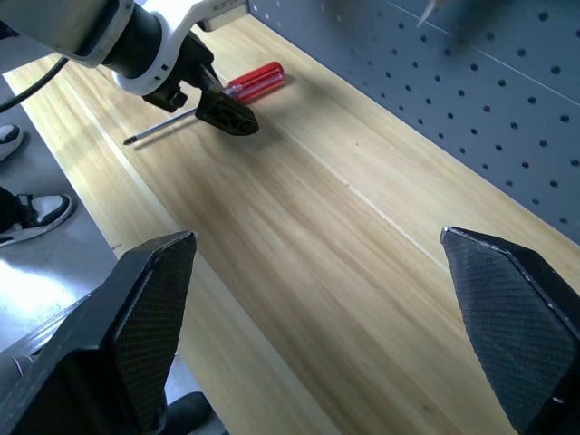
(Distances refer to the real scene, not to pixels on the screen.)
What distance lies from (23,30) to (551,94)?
349 millimetres

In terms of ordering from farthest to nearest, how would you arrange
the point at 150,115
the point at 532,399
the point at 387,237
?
1. the point at 150,115
2. the point at 387,237
3. the point at 532,399

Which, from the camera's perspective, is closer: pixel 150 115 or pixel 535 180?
pixel 535 180

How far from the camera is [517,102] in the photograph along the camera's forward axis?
10.92 inches

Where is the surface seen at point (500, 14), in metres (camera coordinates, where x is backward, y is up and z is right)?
(-0.245, 0.139, 0.153)

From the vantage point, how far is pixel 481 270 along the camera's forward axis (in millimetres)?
83

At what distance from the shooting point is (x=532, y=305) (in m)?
0.067

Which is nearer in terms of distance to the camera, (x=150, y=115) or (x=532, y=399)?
(x=532, y=399)

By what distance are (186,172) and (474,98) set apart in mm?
266

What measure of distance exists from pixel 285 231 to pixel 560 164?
0.229 m

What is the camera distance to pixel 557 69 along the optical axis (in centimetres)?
24.1

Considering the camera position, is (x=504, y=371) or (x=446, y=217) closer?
(x=504, y=371)

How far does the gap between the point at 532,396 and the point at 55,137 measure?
42.3 cm

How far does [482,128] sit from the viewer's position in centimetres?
31.6

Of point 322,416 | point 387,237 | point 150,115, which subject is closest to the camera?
point 322,416

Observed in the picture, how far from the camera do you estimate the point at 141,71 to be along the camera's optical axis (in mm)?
266

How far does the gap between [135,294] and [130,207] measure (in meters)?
0.271

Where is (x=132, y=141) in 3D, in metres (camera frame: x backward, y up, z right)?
(-0.353, 0.071, -0.149)

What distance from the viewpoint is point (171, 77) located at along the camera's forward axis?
0.935 feet

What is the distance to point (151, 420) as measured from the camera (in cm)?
7.1

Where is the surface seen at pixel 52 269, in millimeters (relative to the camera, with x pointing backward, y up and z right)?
(-1016, -162, -662)

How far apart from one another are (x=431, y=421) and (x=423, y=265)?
10.8cm

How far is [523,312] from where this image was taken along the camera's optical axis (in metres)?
0.069
